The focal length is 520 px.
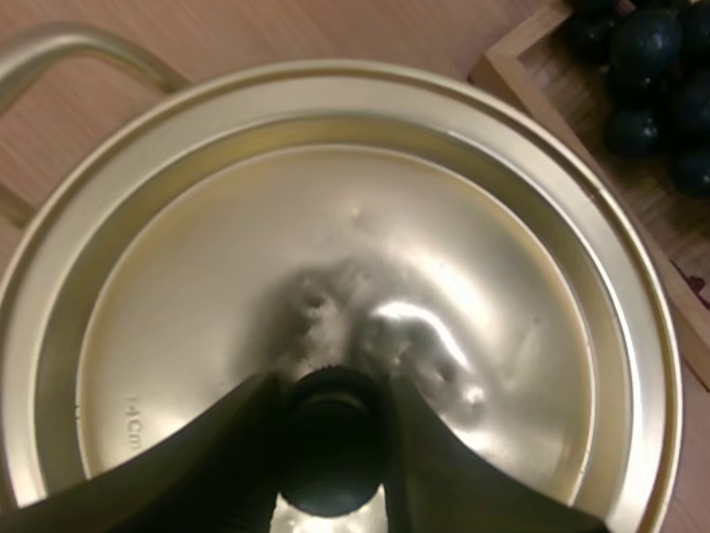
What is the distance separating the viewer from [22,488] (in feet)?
0.43

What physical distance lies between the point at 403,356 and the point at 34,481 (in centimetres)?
9.5

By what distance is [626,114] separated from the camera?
0.17m

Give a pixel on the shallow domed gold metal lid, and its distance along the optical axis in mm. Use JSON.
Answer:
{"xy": [356, 246], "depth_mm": 129}

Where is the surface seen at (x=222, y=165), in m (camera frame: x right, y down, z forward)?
(-0.032, -0.024, 0.129)

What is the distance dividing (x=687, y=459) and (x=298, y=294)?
182 mm

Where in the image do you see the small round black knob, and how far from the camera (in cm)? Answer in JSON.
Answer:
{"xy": [332, 441], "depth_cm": 11.3}

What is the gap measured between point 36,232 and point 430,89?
9.7 cm

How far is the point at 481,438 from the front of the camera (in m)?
0.13

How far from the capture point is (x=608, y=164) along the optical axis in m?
0.19

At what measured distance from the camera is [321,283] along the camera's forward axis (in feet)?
0.43

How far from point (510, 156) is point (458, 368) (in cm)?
5.3

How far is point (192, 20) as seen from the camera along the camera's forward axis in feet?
0.66

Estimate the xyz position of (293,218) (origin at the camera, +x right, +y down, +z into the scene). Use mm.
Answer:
(-15, -12, 129)

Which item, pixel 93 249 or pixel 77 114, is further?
pixel 77 114

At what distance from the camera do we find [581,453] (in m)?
0.13

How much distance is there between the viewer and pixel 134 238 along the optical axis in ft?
0.43

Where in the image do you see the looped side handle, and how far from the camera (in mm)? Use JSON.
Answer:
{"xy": [7, 101], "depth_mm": 113}

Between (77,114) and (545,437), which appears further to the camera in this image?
(77,114)
